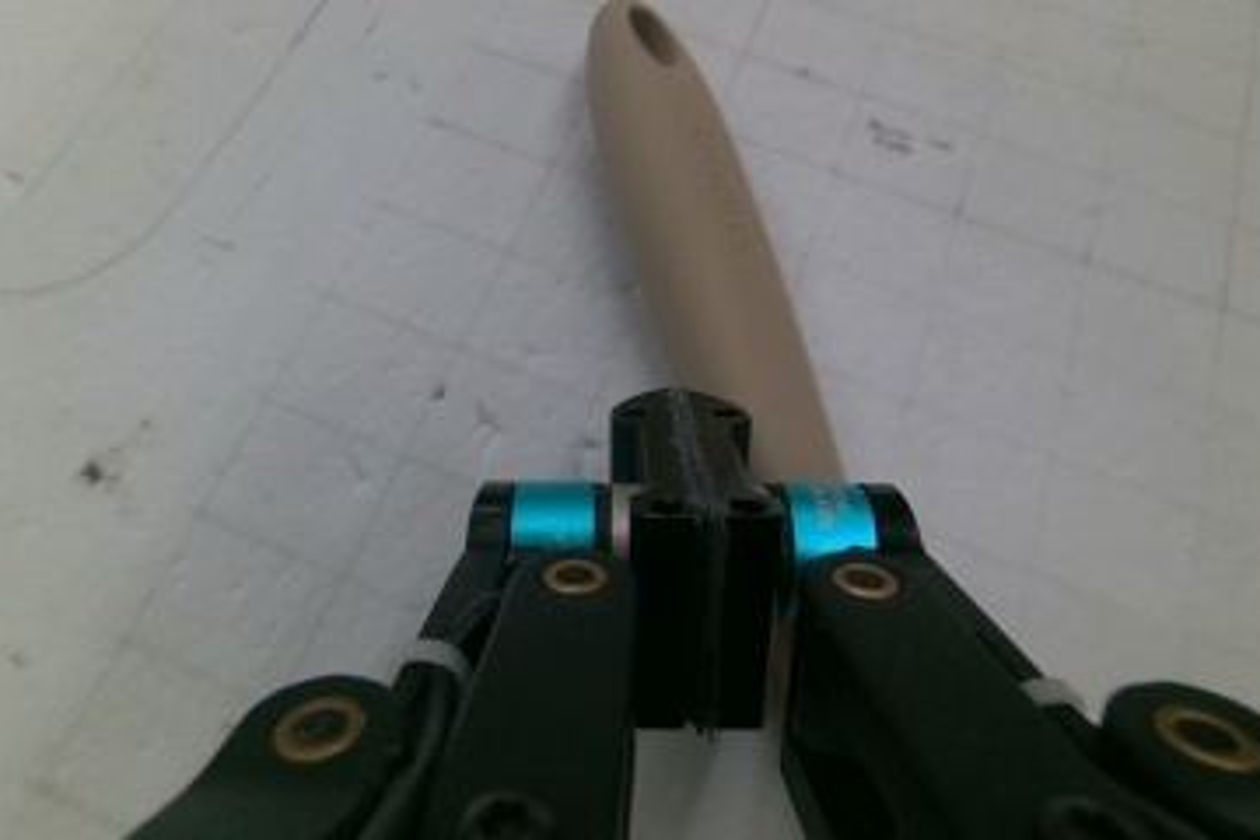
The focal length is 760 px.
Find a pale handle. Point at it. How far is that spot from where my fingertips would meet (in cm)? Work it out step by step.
Where the fingertips would meet: pixel (663, 469), depth ≈ 11.4 cm
Pale handle: pixel (666, 155), depth ≈ 10.0 cm
Ahead = object depth − fingertip depth = 10.0 − 11.4 = -1.4 cm
Right of the fingertips ≈ -0.1 cm
Down from the fingertips ≈ -4.2 cm
Total distance = √(ahead² + right² + down²) = √((-1.4)² + (-0.1)² + (-4.2)²) = 4.4 cm
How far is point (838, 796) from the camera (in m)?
0.07
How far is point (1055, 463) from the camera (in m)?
0.12
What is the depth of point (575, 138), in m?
0.14
